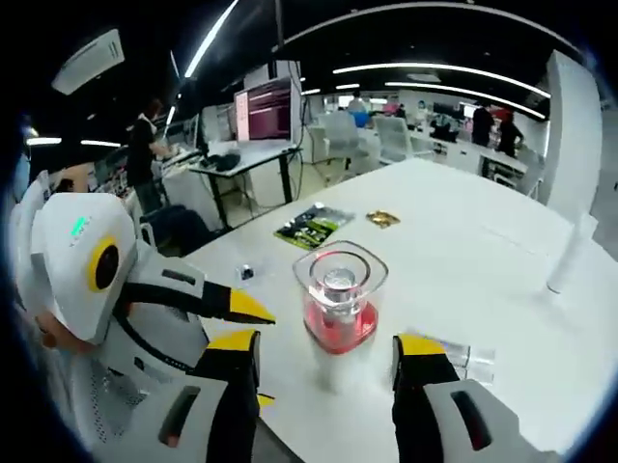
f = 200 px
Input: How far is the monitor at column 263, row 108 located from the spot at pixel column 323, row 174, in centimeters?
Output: 247.8
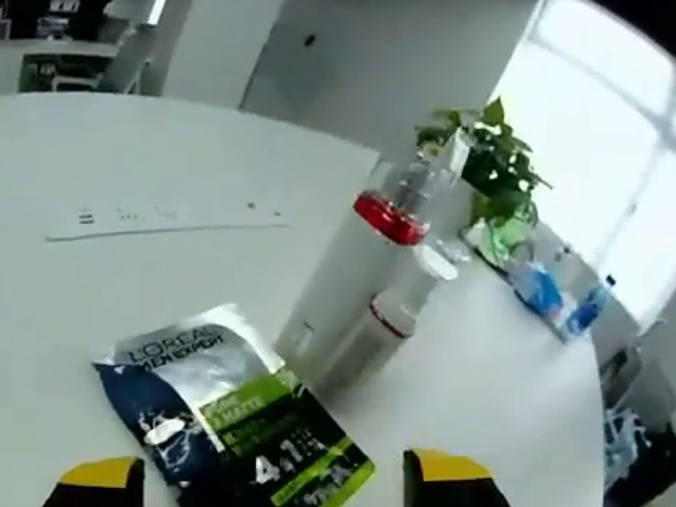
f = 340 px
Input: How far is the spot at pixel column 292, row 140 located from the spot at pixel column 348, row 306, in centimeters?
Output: 74.6
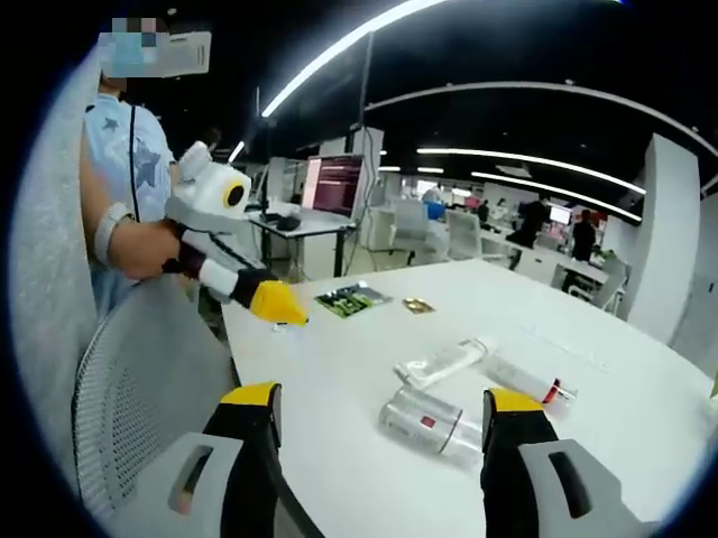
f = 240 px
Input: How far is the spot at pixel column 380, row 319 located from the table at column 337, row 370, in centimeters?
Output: 17.5
